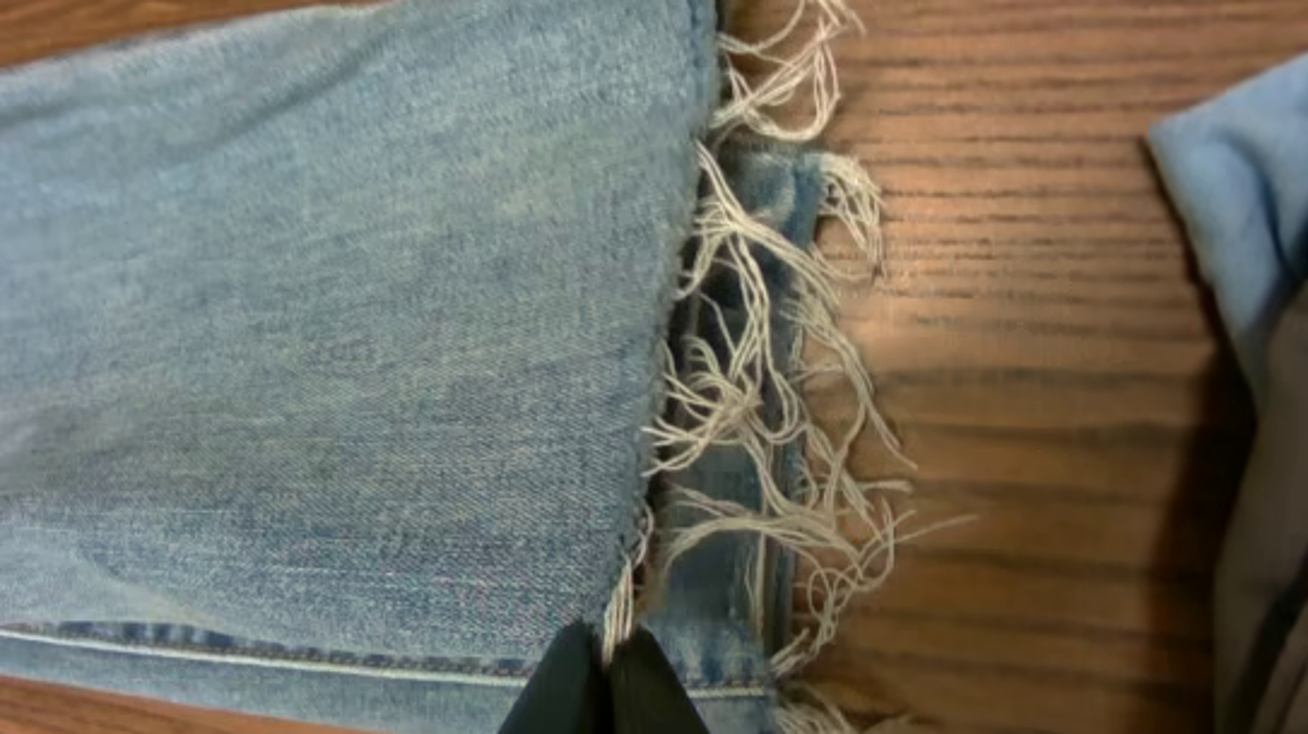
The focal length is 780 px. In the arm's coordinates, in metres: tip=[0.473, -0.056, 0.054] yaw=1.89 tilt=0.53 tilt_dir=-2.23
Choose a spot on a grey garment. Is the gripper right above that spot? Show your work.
Grey garment: pixel (1297, 588)
Where the gripper would land: (693, 569)
Gap right in the image ≈ 0.082 m
Gap up in the image ≈ 0.010 m (measured parallel to the ground, though from here the point appears below the landing spot)
Image right, in the arm's axes = (cos(yaw), sin(yaw)) = (cos(1.89), sin(1.89)) = (-0.314, 0.949)
Image up, in the arm's axes = (-sin(yaw), cos(yaw)) = (-0.949, -0.314)
Move = gap right * image right + gap up * image up = 0.082 * (-0.314, 0.949) + 0.010 * (-0.949, -0.314) = (-0.035, 0.075) m
Target = tip + move = (0.473, -0.056) + (-0.035, 0.075) = (0.438, 0.019) m
Length of the move = sqrt((-0.035)^2 + 0.075^2) = 0.083 m
Lined up (within 0.02 m)? 0.083 >= 0.02, so no
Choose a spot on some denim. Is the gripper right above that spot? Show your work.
Denim: pixel (258, 253)
Where the gripper would land: (693, 569)
Gap right in the image ≈ -0.106 m
Gap up in the image ≈ 0.066 m
Image right, in the arm's axes = (cos(yaw), sin(yaw)) = (cos(1.89), sin(1.89)) = (-0.314, 0.949)
Image up, in the arm's axes = (-sin(yaw), cos(yaw)) = (-0.949, -0.314)
Move = gap right * image right + gap up * image up = -0.106 * (-0.314, 0.949) + 0.066 * (-0.949, -0.314) = (-0.029, -0.121) m
Target = tip + move = (0.473, -0.056) + (-0.029, -0.121) = (0.444, -0.177) m
Length of the move = sqrt((-0.029)^2 + (-0.121)^2) = 0.124 m
Lined up (within 0.02 m)? 0.124 >= 0.02, so no
